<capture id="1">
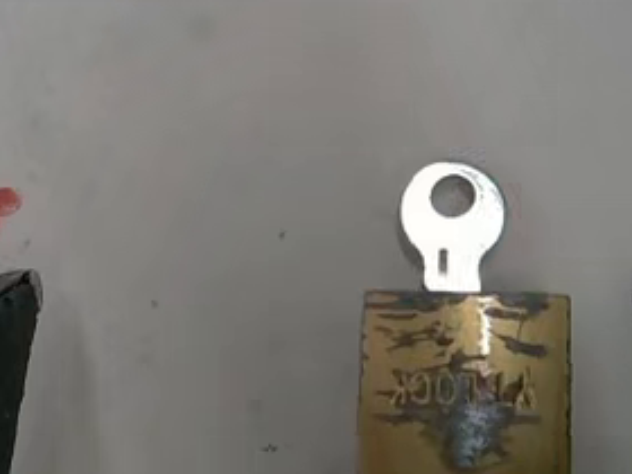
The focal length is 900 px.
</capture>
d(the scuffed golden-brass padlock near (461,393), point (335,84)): 4.2 cm.
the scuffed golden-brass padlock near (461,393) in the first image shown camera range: 9.2 cm.
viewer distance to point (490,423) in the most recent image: 9.1 cm.
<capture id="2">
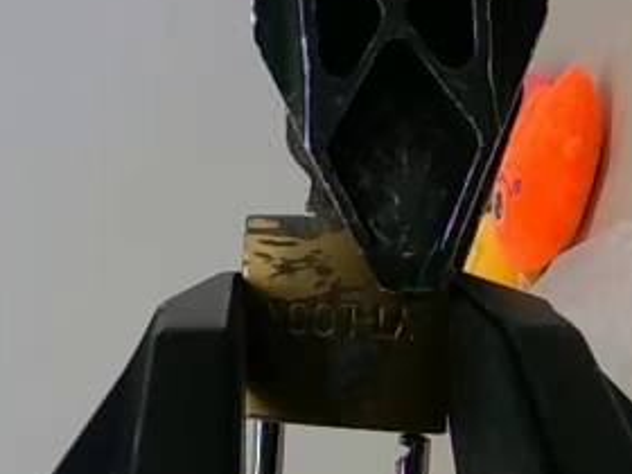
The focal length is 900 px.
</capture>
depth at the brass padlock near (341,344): 9.3 cm.
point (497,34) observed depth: 8.1 cm.
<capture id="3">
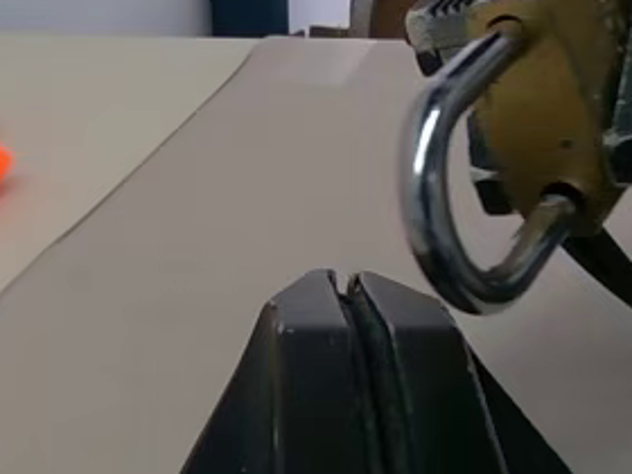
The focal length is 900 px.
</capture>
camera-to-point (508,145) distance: 9.1 cm.
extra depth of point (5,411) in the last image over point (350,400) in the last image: 23.4 cm.
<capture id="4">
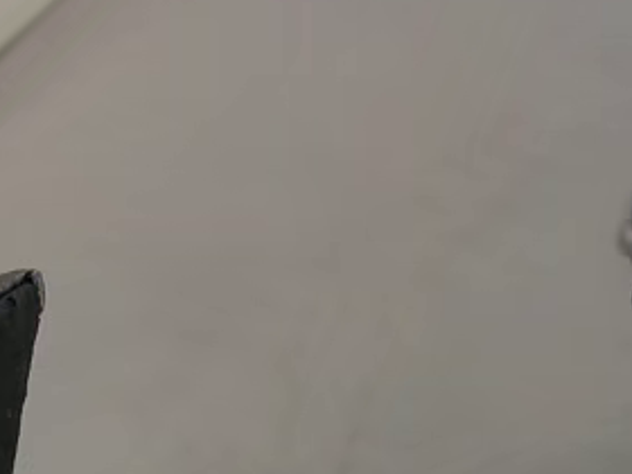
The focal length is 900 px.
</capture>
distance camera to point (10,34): 28.7 cm.
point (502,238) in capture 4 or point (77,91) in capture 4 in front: Point (502,238) in capture 4.
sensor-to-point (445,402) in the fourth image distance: 19.4 cm.
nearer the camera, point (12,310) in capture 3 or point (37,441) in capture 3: Point (37,441) in capture 3.
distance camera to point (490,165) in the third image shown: 9.4 cm.
